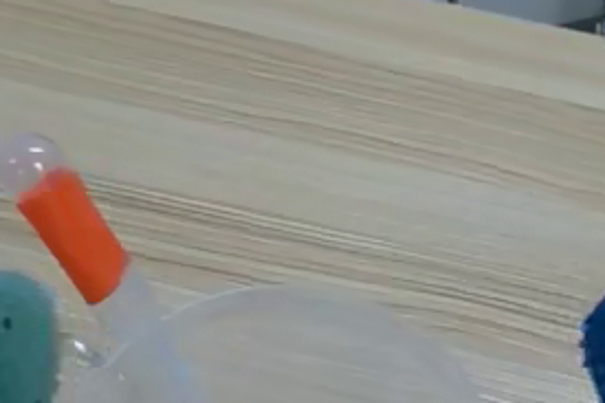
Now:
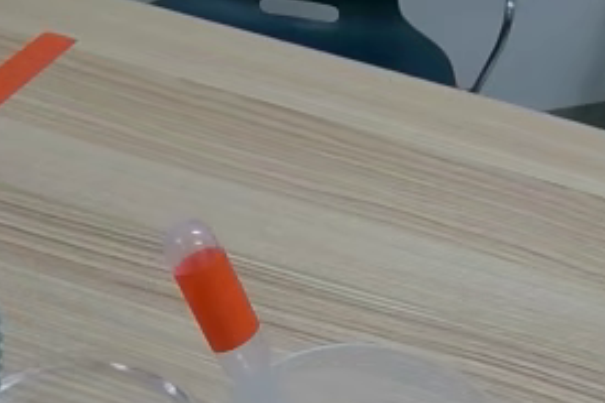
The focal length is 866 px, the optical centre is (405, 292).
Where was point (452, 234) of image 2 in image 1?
[413, 155]
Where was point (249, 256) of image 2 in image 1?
[179, 193]
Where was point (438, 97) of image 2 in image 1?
[392, 5]
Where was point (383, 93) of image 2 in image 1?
[333, 4]
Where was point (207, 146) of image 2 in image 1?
[132, 73]
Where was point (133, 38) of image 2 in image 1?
out of view
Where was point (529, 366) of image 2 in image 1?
[504, 299]
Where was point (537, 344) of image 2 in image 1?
[513, 273]
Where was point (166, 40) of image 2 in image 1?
out of view
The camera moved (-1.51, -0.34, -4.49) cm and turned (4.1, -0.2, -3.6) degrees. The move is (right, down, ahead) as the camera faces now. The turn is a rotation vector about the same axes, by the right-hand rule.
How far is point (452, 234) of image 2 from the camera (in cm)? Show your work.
Same point in image 1: (413, 155)
Lens distortion: small
Corrected for the turn = (413, 155) rotated by (-4.1, 0.2, 3.6) degrees = (423, 219)
Parallax in x = 423 − 452 = -29 px
Pixels from centre = 423 − 405 = 18 px
Depth = (focal length × move right − pixels from centre × move ahead) ÷ parallax = (866 × (-1.51) − 18 × (-4.49)) ÷ (-29) = (-1307.66 − (-80.82)) ÷ (-29) = -1226.84 ÷ (-29) = 42.3 cm
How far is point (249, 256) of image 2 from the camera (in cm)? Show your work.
Same point in image 1: (179, 193)
Lens distortion: small
Corrected for the turn = (179, 193) rotated by (-4.1, 0.2, 3.6) degrees = (188, 242)
Parallax in x = 188 − 249 = -61 px
Pixels from centre = 188 − 405 = -217 px
Depth = (focal length × move right − pixels from centre × move ahead) ÷ parallax = (866 × (-1.51) − (-217) × (-4.49)) ÷ (-61) = (-1307.66 − 974.33) ÷ (-61) = -2281.99 ÷ (-61) = 37.4 cm
